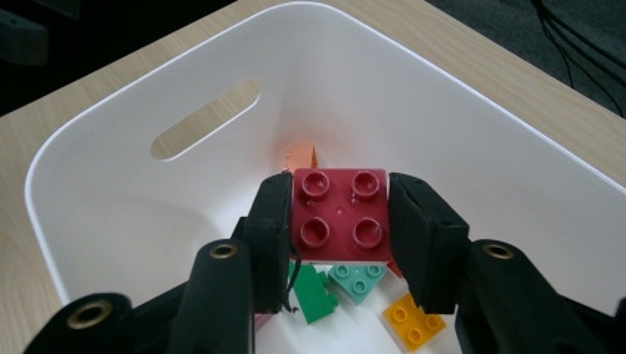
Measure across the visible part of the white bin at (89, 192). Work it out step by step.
Actual span ≈ 23.4 cm
Edge pixels: (41, 150), (581, 160)
Span in pixels = √((581 − 41)² + (160 − 150)²) = 540 px
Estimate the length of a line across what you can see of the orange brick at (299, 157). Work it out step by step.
Actual span ≈ 2.6 cm
Edge pixels: (285, 157), (316, 157)
Span in pixels = 316 − 285 = 31 px
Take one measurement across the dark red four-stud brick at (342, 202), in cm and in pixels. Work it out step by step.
Actual span ≈ 3.0 cm
Edge pixels: (342, 168), (342, 261)
Span in pixels = 261 − 168 = 93 px
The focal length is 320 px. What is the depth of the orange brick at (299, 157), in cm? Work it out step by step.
Depth = focal length × actual span / span in pixels = 320 × 2.6 / 31 = 26.8 cm
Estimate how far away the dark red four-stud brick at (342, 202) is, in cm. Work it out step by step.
Depth = focal length × actual span / span in pixels = 320 × 3.0 / 93 = 10.3 cm
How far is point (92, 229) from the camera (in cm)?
15.9
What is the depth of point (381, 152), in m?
0.240
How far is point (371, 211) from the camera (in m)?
0.102
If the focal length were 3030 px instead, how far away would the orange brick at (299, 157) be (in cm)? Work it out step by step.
Depth = focal length × actual span / span in pixels = 3030 × 2.6 / 31 = 254.1 cm
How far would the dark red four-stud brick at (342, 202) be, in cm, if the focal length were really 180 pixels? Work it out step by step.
Depth = focal length × actual span / span in pixels = 180 × 3.0 / 93 = 5.8 cm
